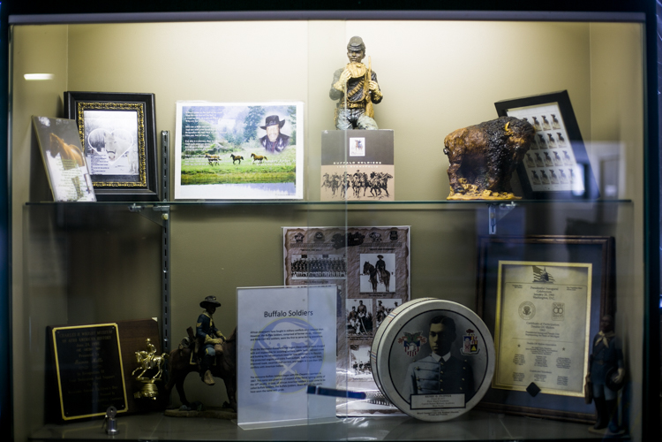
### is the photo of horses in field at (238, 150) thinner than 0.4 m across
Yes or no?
yes

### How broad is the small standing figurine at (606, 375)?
0.08 m

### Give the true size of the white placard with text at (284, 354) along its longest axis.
0.28 m

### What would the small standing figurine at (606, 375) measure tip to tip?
0.24 m

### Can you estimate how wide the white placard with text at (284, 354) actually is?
0.20 m

